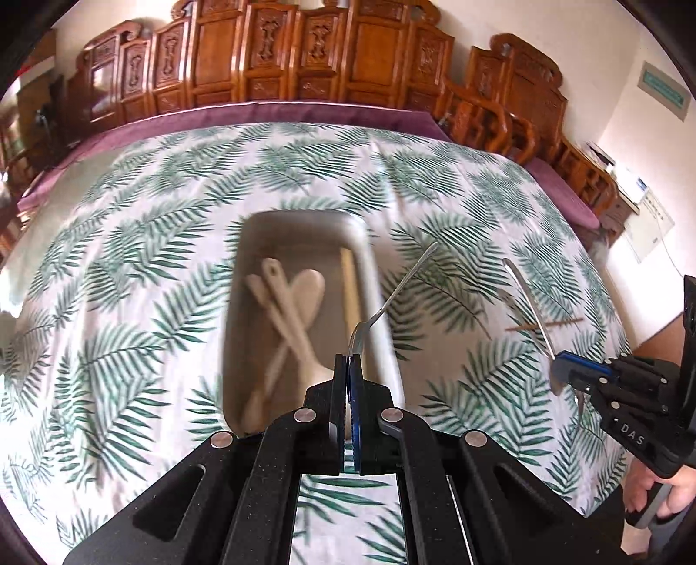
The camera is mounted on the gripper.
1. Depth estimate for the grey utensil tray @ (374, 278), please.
22.5 centimeters
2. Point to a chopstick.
(350, 287)
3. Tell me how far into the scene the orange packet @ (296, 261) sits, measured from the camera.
orange packet not found
